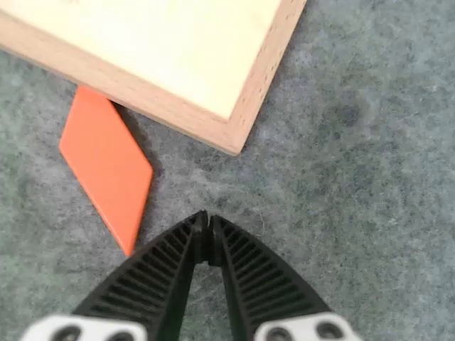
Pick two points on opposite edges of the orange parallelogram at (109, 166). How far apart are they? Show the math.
Actual span ≈ 2.6 cm
Opposite edges: (81, 185), (139, 148)
Span in pixels = √((139 − 81)² + (185 − 148)²) = 69 px
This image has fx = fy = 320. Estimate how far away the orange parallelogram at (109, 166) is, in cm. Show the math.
Depth = focal length × actual span ÷ span in pixels = 320 × 2.6 ÷ 69 = 12.1 cm
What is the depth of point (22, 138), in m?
0.126
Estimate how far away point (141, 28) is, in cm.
13.6
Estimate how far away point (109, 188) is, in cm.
12.3
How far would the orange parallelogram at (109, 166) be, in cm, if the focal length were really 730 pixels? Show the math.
Depth = focal length × actual span ÷ span in pixels = 730 × 2.6 ÷ 69 = 27.5 cm
